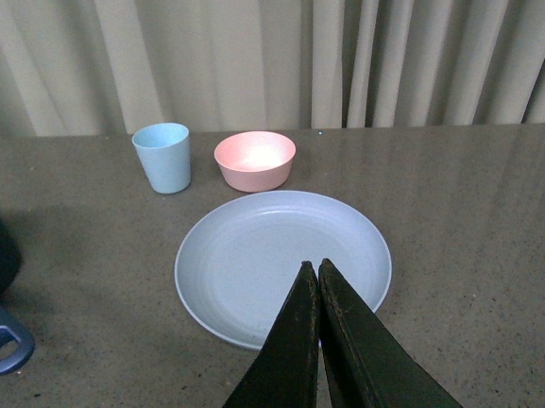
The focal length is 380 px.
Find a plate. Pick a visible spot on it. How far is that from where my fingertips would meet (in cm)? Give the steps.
Where the fingertips would meet: pixel (315, 270), depth ≈ 10.0 cm
Plate: pixel (240, 257), depth ≈ 42.3 cm
Ahead = object depth - fingertip depth = 42.3 - 10.0 = 32.3 cm
Right of the fingertips ≈ -5.8 cm
Down from the fingertips ≈ 5.8 cm
Distance = √(ahead² + right² + down²) = √(32.3² + (-5.8)² + 5.8²) = 33.3 cm
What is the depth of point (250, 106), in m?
0.676
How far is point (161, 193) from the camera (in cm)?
54.2
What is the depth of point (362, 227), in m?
0.435
